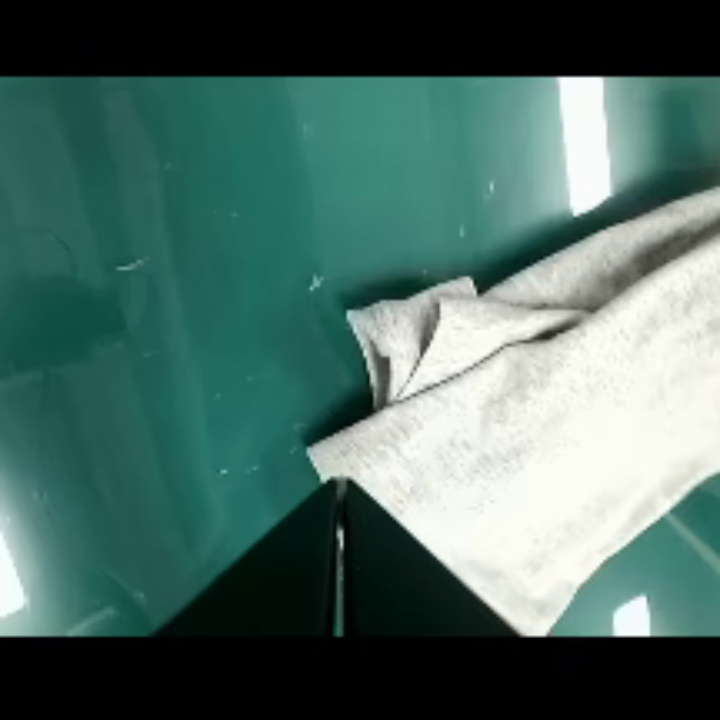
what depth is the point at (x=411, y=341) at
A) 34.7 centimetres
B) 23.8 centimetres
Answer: A
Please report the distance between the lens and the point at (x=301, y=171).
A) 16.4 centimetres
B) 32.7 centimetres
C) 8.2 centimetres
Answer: B
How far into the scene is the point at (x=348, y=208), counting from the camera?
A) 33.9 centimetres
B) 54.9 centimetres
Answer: A
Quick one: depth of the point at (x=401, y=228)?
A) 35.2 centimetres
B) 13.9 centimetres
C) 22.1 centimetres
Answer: A
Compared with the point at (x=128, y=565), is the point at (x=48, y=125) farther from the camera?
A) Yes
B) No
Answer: B
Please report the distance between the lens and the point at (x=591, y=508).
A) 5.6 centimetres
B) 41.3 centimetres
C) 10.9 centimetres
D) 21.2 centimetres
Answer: B
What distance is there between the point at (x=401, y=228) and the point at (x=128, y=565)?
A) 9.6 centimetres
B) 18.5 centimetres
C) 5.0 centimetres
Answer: B
